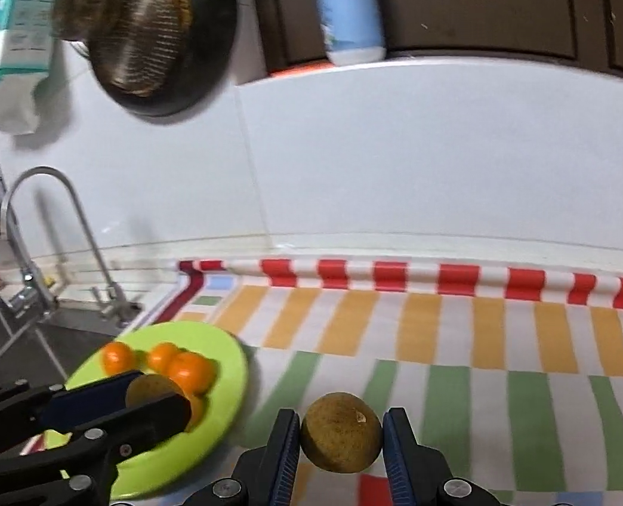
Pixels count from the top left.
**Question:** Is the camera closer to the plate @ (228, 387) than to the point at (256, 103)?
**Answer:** Yes

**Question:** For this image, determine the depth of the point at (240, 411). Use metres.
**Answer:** Around 0.283 m.

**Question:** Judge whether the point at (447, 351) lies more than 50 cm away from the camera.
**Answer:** No

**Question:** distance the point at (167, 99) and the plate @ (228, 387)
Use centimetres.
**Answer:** About 32.3 cm, straight-line.

